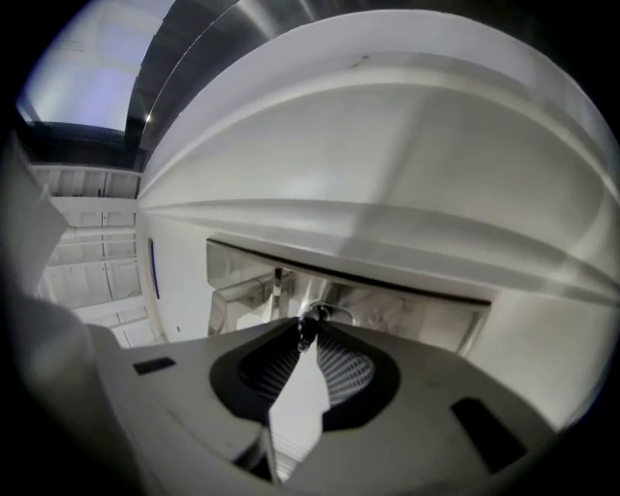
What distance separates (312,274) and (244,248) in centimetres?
9.7

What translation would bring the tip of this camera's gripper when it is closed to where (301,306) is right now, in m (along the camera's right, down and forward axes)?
(0.000, 0.000, 0.016)

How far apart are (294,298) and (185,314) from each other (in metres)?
0.39

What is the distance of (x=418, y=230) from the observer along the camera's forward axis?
64mm

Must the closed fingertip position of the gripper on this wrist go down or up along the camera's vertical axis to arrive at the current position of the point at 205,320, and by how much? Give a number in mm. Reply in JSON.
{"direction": "down", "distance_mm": 96}

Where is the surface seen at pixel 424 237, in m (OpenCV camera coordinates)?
(0.059, -0.004, 0.063)

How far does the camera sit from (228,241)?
0.18 m

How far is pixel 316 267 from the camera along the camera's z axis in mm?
125

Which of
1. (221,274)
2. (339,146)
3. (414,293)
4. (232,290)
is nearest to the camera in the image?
(339,146)

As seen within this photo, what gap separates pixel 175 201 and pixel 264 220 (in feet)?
0.65

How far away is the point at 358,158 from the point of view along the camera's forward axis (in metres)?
0.07

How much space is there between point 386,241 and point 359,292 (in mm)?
45

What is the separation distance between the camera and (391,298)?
0.09 m

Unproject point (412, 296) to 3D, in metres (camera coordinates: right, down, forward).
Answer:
(0.071, 0.035, 0.086)

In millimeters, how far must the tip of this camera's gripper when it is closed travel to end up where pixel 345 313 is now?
35

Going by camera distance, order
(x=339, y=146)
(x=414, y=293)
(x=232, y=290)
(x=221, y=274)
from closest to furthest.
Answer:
(x=339, y=146) → (x=414, y=293) → (x=232, y=290) → (x=221, y=274)

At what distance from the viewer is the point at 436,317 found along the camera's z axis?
7.9 centimetres

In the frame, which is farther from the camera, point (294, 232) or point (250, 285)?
point (250, 285)

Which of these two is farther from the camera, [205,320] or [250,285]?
[205,320]

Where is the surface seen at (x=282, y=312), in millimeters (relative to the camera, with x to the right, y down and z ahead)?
(-26, 64, 133)

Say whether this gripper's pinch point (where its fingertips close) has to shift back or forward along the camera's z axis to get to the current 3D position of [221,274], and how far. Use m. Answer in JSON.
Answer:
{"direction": "forward", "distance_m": 0.077}

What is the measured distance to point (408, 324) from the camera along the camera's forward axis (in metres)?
0.09

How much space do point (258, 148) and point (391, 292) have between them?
13.8 centimetres

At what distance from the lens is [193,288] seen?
251 mm

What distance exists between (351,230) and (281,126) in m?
0.08

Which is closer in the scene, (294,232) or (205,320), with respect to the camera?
(294,232)

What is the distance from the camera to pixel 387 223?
0.231 ft
